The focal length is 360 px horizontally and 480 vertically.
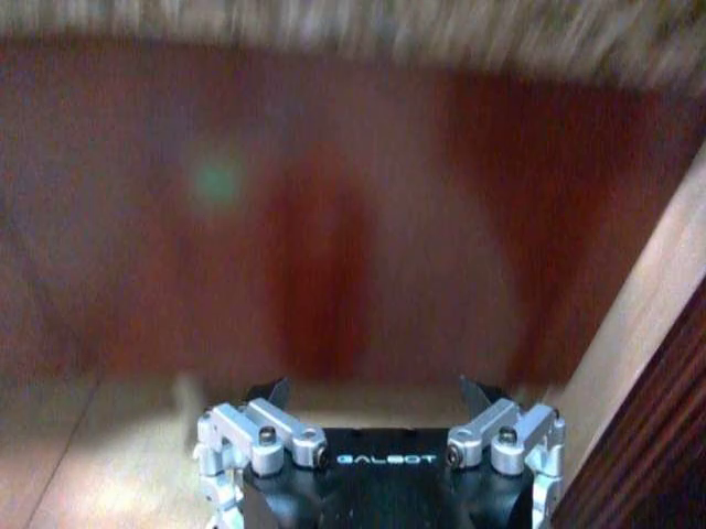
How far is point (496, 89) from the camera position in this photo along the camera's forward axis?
1.168ft

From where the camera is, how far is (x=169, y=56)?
0.324 m

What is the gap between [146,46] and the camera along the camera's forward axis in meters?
0.322

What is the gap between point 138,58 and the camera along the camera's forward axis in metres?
0.323

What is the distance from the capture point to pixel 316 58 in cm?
33.3
